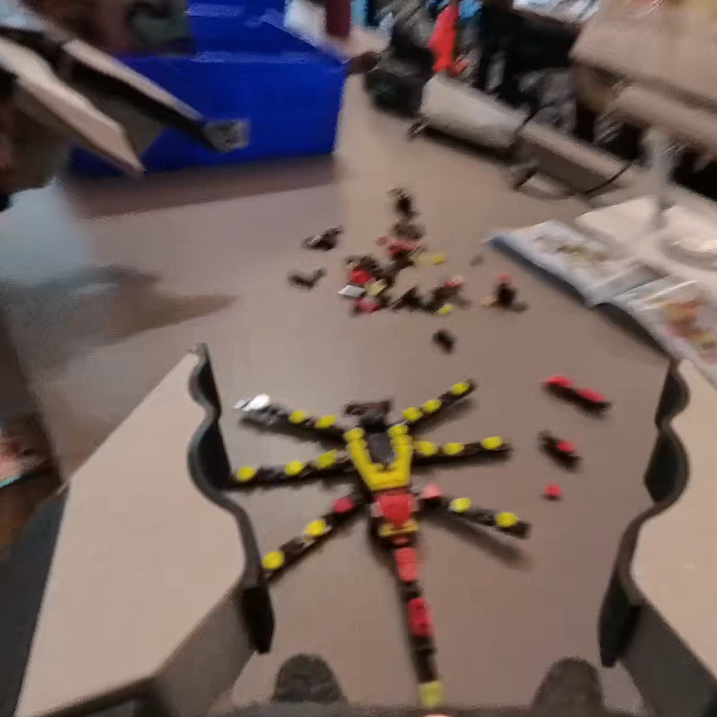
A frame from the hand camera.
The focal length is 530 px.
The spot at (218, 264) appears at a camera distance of 45.0cm.
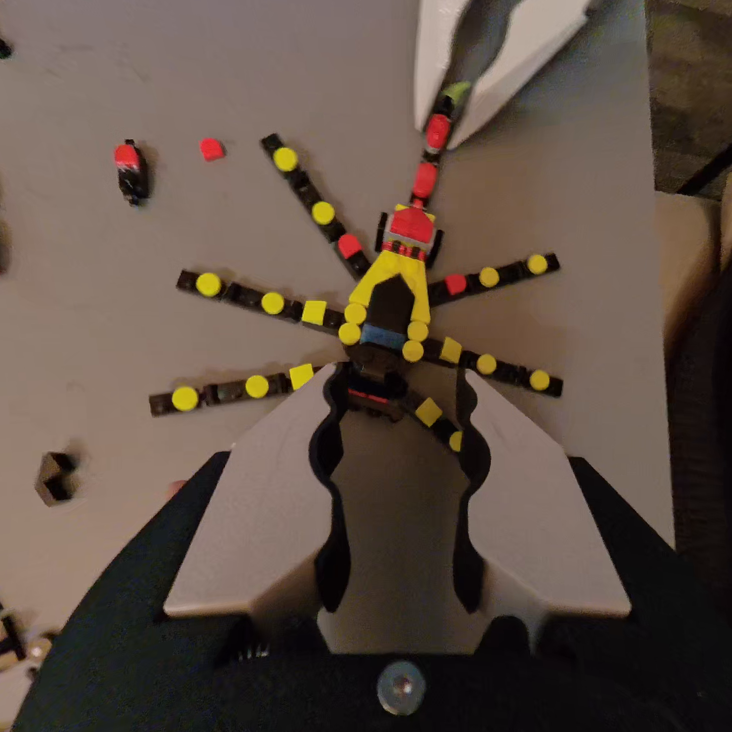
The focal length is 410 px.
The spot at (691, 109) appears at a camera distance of 114.8cm.
